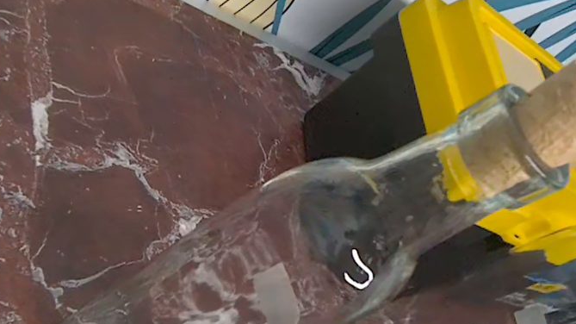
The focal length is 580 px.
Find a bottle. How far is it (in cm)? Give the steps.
Location: (304, 254)
Endpoints: (293, 169), (376, 308)
Size in pixels = √((376 - 293)² + (308 - 169)²) = 162 px
Real size ≈ 5.1 cm
Depth = focal length · real size / size in pixels = 580 · 5.1 / 162 = 18.3 cm
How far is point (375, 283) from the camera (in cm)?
18.8
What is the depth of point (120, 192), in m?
0.389
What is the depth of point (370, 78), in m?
0.471
